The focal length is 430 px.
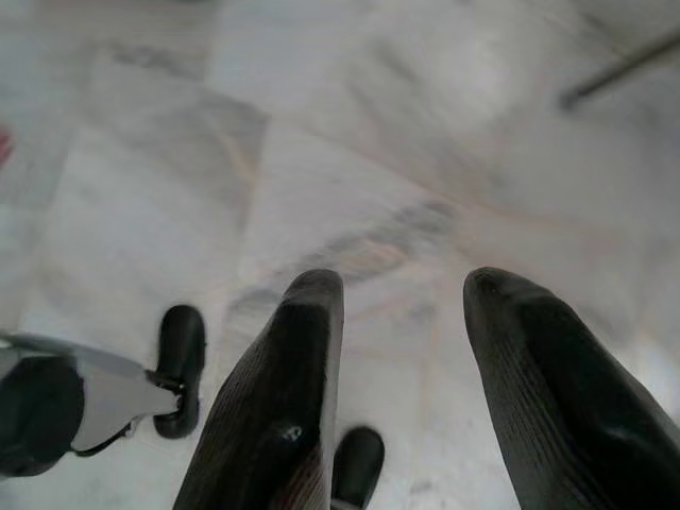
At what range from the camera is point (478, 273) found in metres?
0.098

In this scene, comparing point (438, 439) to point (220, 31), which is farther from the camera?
point (220, 31)

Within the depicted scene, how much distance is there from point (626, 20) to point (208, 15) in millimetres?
810

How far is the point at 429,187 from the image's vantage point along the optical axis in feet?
2.237

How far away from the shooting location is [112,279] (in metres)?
0.685

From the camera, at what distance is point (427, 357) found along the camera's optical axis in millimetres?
641

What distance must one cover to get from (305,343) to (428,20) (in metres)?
0.846

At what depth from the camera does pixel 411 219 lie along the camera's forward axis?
2.212 ft

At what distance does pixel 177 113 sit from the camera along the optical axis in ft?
2.568

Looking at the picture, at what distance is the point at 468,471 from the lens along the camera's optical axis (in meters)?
0.616

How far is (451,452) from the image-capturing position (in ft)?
2.036

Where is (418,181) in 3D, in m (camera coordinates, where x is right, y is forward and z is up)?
(0.126, 0.684, 0.106)

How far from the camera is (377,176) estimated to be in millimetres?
688

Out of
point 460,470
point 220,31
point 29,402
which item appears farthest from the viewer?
point 220,31

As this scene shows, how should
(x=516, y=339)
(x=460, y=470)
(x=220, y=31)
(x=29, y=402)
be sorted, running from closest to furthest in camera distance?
(x=516, y=339)
(x=29, y=402)
(x=460, y=470)
(x=220, y=31)

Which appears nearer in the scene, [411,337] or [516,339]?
[516,339]

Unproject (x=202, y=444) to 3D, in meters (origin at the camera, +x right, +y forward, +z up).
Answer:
(-0.019, 0.061, -0.028)

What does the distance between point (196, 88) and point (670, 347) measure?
2.920 feet

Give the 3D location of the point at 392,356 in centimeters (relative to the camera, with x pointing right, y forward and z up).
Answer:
(8.1, 64.5, -16.2)

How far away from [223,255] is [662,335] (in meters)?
0.679

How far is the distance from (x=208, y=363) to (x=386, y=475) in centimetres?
30.8

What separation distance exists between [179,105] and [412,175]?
445mm

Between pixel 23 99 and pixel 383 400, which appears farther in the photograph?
pixel 23 99
